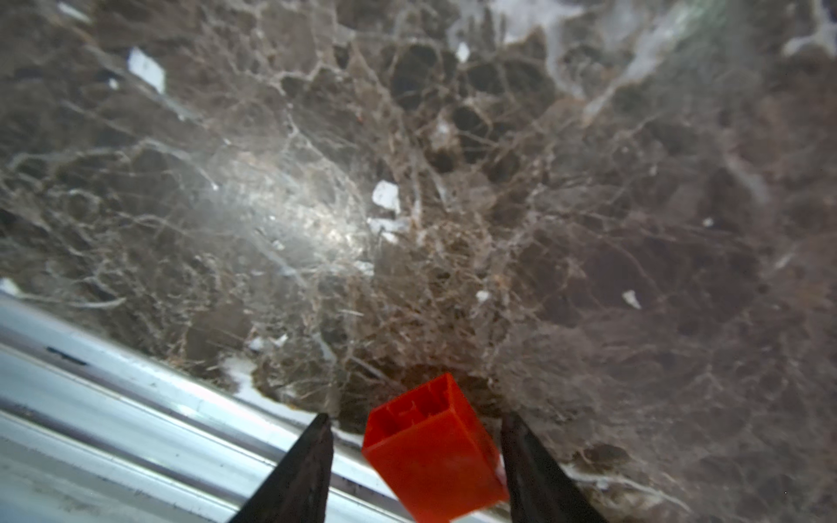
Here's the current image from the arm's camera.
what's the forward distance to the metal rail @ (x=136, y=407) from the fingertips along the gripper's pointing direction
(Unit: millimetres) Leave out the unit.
9
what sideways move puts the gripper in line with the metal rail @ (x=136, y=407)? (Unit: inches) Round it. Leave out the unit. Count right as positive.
-4
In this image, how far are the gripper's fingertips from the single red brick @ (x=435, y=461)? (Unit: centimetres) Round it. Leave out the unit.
1
